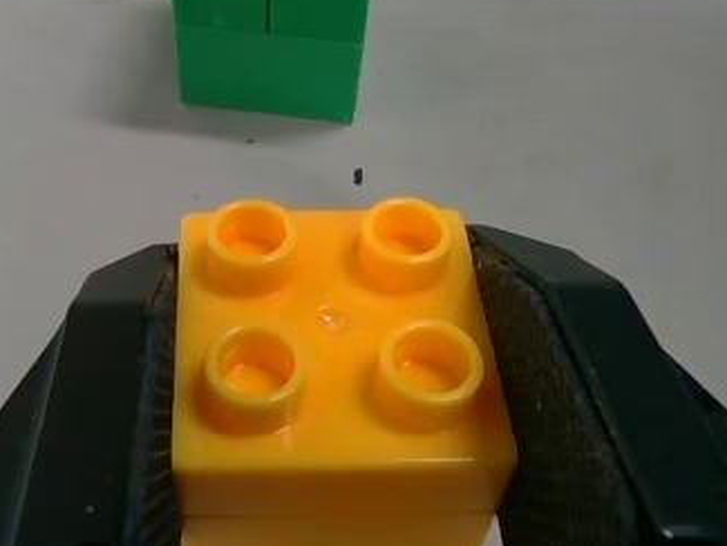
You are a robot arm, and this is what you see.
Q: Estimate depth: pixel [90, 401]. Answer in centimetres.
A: 6.8
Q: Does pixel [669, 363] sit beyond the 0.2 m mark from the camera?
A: nope
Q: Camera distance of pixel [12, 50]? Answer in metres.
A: 0.157
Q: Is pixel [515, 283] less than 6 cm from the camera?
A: nope
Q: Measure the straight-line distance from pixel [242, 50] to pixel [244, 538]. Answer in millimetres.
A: 84
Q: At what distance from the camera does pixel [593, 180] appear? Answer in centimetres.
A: 15.1
